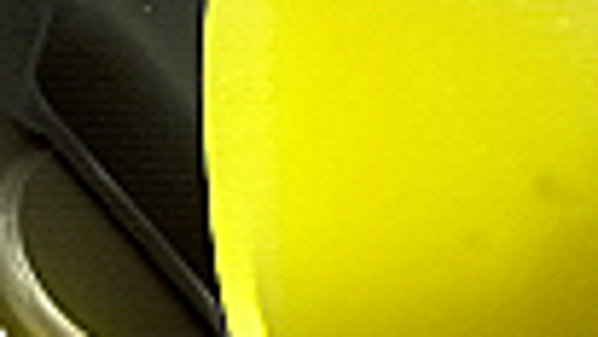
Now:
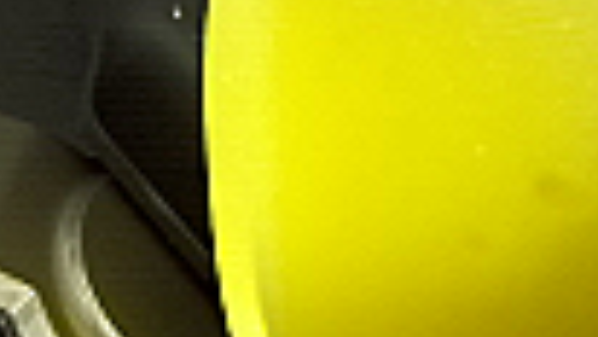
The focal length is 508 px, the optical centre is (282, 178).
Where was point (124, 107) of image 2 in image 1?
[70, 81]
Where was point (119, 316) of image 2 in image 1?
[57, 290]
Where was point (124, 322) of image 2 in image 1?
[65, 298]
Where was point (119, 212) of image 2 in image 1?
[62, 186]
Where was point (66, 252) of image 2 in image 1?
[2, 224]
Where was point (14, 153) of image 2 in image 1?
out of view
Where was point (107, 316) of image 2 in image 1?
[44, 289]
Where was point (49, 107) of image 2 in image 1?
[0, 86]
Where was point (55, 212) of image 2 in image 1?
out of view
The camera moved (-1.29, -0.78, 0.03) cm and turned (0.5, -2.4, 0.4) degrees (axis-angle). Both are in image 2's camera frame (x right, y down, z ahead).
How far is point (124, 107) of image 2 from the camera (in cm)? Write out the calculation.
In image 1: (70, 81)
Lens distortion: small
Without the rotation = (70, 81) rotated by (-0.5, 2.4, -0.4) degrees = (94, 89)
Parallax in x = 94 − 124 = -30 px
Pixels from centre = 94 − 282 = -188 px
Depth = (focal length × move right − pixels from centre × move ahead) / parallax = (508 × (-1.29) − (-188) × 0.03) / (-30) = (-655.32 − (-5.64)) / (-30) = -649.68 / (-30) = 21.7 cm
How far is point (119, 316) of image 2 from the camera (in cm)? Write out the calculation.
In image 1: (57, 290)
Lens distortion: small
Without the rotation = (57, 290) rotated by (-0.5, 2.4, -0.4) degrees = (82, 294)
Parallax in x = 82 − 119 = -37 px
Pixels from centre = 82 − 282 = -200 px
Depth = (focal length × move right − pixels from centre × move ahead) / parallax = (508 × (-1.29) − (-200) × 0.03) / (-37) = (-655.32 − (-6)) / (-37) = -649.32 / (-37) = 17.5 cm
